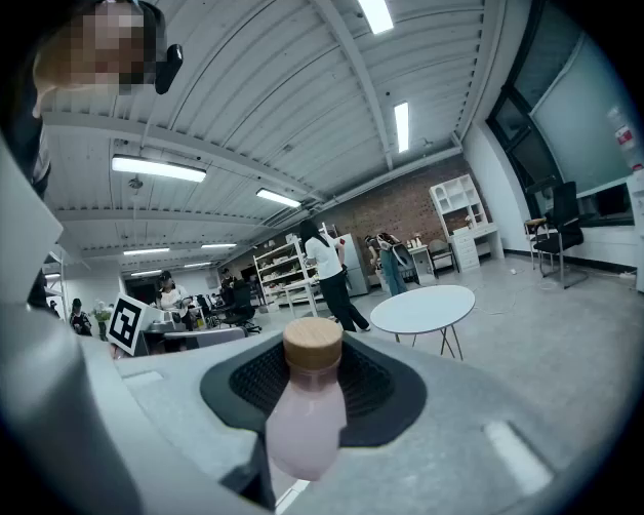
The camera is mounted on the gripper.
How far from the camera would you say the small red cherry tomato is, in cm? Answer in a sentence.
I can't spot any small red cherry tomato.

